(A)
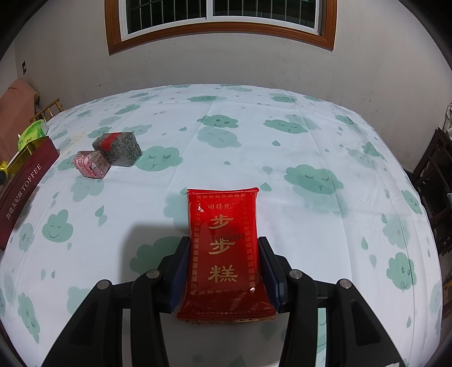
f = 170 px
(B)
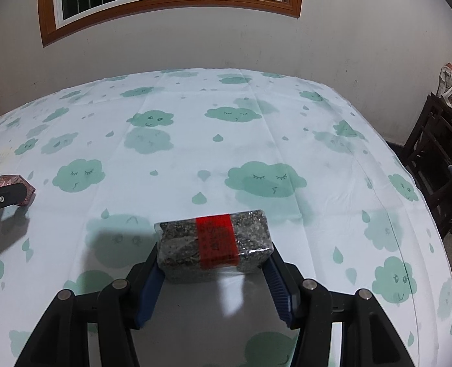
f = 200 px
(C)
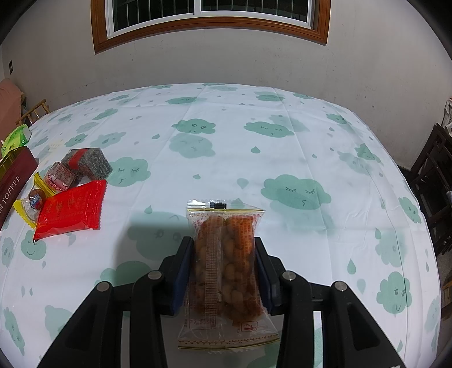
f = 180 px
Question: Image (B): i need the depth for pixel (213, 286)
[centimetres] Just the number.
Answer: 11.1

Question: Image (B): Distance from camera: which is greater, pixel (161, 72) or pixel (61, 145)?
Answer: pixel (161, 72)

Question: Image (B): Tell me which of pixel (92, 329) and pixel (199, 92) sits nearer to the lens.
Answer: pixel (92, 329)

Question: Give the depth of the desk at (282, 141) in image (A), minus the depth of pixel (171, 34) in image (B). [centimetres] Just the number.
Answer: -57.9

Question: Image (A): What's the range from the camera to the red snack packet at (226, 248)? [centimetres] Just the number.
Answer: 10.9

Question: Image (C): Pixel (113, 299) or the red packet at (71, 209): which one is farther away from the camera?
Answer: red packet at (71, 209)

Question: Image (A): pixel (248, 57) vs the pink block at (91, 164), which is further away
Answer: pixel (248, 57)

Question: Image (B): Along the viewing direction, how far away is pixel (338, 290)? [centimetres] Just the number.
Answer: 11.0

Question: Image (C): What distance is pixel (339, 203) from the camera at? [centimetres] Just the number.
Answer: 15.7

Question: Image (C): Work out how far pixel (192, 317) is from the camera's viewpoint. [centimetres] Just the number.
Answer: 7.3

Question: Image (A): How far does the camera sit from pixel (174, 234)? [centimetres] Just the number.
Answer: 13.4

